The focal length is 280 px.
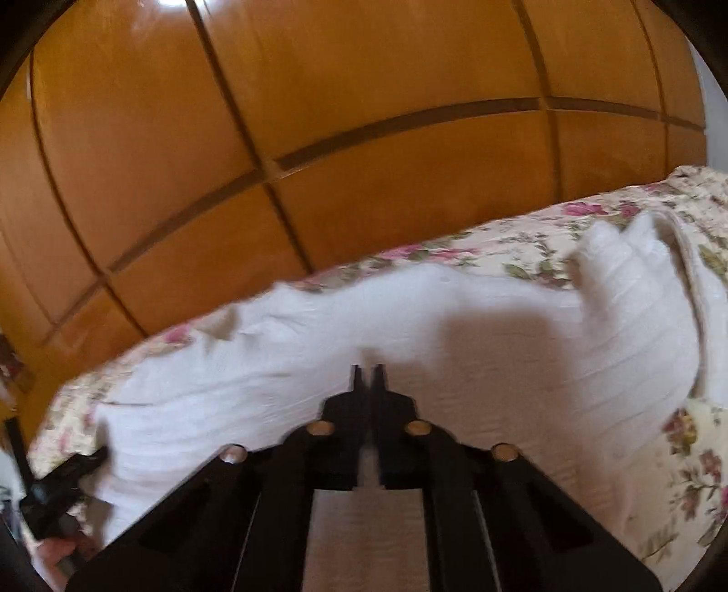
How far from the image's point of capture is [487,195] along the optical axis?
0.327m

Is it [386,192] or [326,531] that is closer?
[326,531]

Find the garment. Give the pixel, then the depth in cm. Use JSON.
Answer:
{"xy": [523, 364], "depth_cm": 13.5}

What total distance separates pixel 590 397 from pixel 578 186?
38.5 cm

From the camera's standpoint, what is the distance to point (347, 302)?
21.4cm

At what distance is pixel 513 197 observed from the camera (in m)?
0.327

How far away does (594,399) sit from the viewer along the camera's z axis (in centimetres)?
9.9

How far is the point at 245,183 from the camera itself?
0.980ft

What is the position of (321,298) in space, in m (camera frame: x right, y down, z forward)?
(-0.035, -0.006, 0.230)

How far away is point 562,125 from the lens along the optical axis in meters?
0.256

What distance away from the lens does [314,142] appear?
0.278m

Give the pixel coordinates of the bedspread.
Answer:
(683, 478)

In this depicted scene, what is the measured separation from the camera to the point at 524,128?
266 mm

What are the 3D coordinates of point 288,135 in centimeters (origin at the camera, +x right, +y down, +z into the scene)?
(-8.7, -19.5, 26.9)

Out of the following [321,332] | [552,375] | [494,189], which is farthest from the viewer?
[494,189]

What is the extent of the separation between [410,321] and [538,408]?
9.8 cm

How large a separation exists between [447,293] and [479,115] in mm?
251

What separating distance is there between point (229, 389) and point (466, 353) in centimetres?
17.3

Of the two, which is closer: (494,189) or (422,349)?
(422,349)
